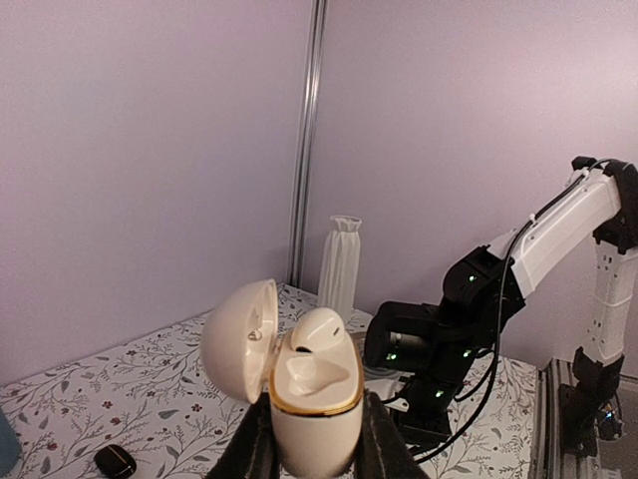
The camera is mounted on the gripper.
Tell which is farther away: point column 338, row 445 or point column 102, row 255. Tell me briefly.
Point column 102, row 255 is further away.
Tell which is farther away: point column 215, row 252 or point column 276, row 346. Tell me briefly.
Point column 215, row 252 is further away.
Tell which is farther away: point column 111, row 280 or point column 439, row 65. Tell me briefly.
Point column 439, row 65 is further away.
depth of point column 224, row 161
Report lengths in cm. Roughly is fine. Tell me briefly.
Point column 224, row 161 sits about 70 centimeters away.
Please compute the straight-line distance between point column 215, row 252 and point column 224, row 161. Report lengths in cm. Roughly is fine. Tell me briefly.
Close to 20 centimeters.
